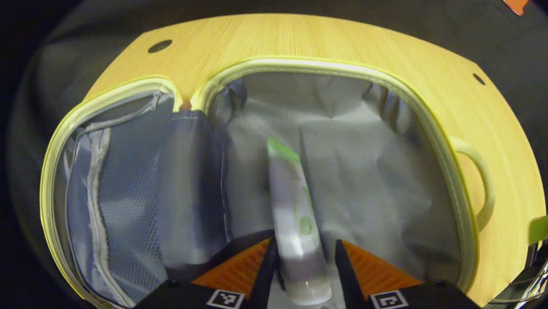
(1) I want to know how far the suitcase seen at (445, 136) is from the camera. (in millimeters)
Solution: I'd estimate 127 millimeters.
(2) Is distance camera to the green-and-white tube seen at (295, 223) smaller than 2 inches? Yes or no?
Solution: no
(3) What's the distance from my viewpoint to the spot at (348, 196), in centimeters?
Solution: 17.1 centimeters or so.
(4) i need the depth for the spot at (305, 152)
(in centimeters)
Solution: Close to 19.3 centimeters.
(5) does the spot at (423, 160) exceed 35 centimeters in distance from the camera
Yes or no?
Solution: no
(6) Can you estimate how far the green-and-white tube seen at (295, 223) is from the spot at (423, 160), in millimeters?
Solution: It's about 140 millimeters.
